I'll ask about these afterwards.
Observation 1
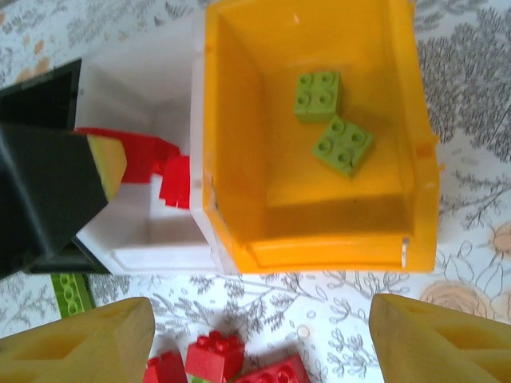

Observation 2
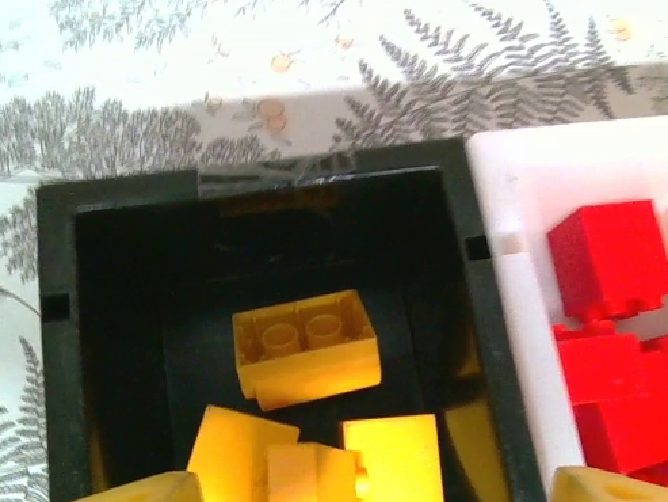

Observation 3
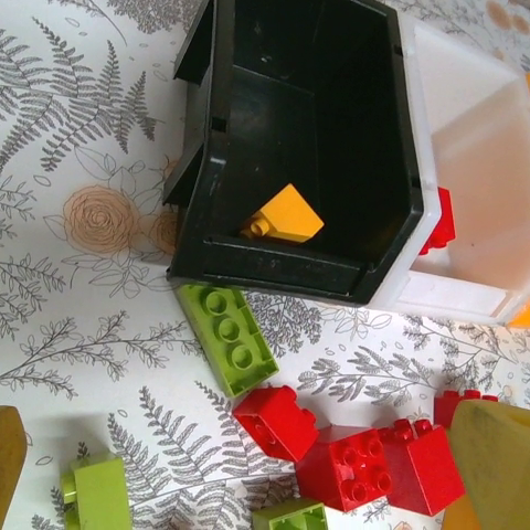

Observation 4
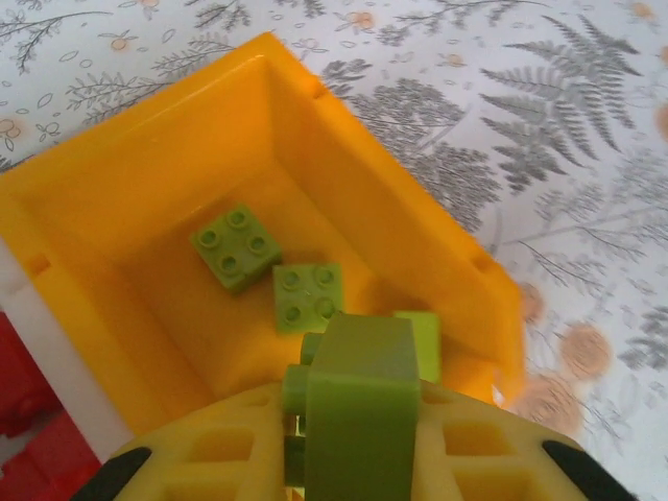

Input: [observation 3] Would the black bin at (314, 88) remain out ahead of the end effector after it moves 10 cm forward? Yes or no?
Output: Yes.
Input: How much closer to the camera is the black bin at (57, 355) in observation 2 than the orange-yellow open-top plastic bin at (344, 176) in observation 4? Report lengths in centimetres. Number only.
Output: 4.0
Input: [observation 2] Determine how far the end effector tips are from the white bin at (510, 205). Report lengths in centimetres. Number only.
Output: 9.3
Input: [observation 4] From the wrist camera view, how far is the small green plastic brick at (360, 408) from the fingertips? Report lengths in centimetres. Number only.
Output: 2.7
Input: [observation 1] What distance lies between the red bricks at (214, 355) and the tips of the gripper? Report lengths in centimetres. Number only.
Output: 14.6
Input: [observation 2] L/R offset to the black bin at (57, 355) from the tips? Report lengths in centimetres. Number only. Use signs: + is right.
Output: -7.8
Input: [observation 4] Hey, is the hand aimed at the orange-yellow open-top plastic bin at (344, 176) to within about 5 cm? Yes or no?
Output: Yes.
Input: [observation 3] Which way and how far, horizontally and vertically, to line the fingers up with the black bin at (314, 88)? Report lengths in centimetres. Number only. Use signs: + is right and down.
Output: 6.0, -5.1
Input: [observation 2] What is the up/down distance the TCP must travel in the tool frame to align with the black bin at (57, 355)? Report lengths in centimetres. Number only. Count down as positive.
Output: -0.3
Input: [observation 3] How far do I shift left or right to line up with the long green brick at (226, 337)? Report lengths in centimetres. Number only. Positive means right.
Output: -0.3
